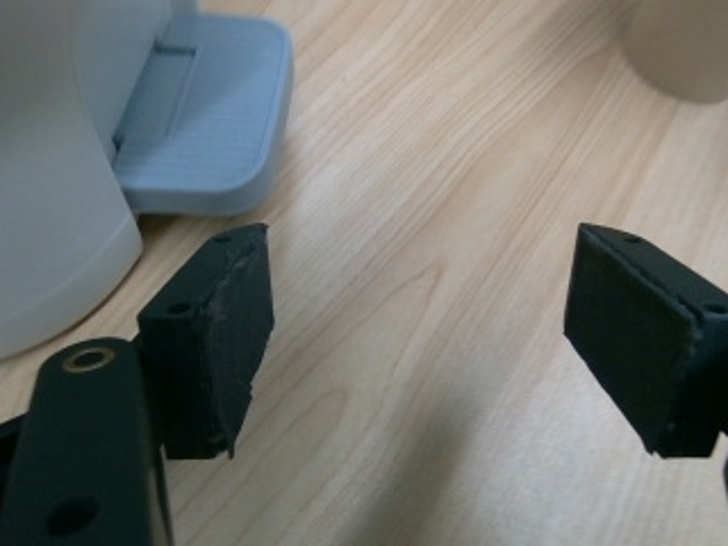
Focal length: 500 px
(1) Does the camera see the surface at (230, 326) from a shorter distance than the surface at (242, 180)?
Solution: Yes.
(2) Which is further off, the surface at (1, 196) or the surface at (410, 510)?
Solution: surface at (410, 510)
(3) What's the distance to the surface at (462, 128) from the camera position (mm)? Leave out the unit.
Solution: 184
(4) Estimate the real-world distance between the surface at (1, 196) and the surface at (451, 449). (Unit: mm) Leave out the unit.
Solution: 114
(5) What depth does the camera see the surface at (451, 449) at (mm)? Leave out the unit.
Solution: 128
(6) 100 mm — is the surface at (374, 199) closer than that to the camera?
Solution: No.
